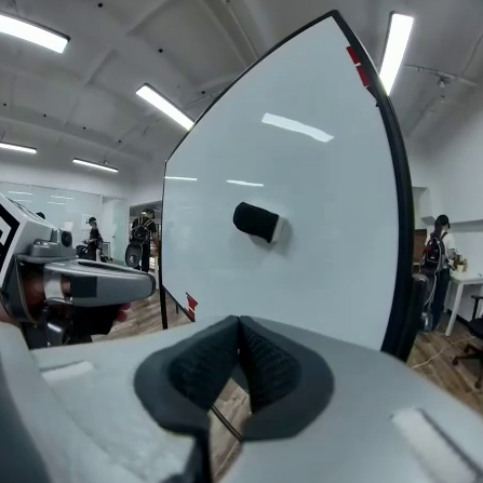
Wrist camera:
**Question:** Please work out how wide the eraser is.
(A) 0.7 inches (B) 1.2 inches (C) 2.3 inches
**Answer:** C

